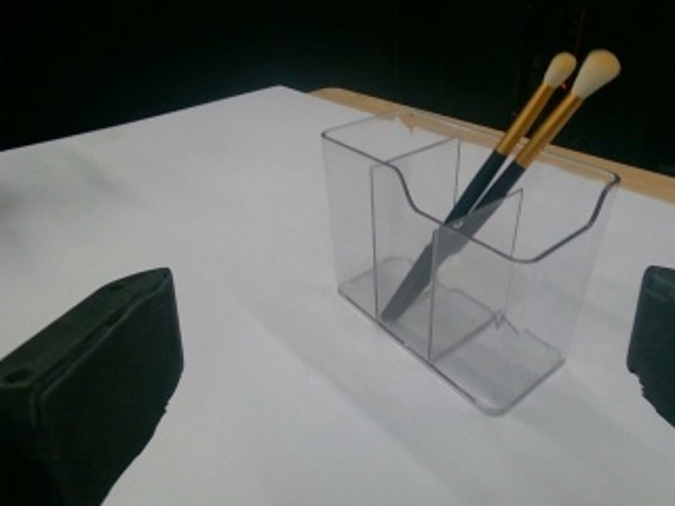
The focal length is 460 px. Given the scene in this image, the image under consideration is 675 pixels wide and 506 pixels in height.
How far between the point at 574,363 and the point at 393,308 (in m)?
0.096

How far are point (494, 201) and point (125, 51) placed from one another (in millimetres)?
1057

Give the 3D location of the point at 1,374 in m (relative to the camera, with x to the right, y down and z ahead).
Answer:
(-0.041, 0.015, 0.058)

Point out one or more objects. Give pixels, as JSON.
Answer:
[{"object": "clear plastic divided holder", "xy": [469, 262]}]

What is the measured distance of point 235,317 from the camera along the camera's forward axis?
0.905 ft

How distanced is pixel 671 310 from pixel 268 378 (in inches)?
7.67

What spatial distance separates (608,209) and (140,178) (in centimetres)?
41.9

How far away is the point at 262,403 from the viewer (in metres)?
0.221

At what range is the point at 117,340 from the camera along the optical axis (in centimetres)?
7.1

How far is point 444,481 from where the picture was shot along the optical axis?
18.1cm

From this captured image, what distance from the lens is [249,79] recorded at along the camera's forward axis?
50.03 inches

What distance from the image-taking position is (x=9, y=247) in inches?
14.39

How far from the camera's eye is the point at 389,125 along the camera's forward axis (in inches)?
10.07

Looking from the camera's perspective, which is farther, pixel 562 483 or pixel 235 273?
pixel 235 273

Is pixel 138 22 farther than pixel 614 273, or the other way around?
pixel 138 22

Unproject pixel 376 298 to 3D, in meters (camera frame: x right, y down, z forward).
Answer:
(0.022, 0.025, 0.250)

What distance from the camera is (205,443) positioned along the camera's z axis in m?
0.206

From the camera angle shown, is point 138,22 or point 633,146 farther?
point 633,146
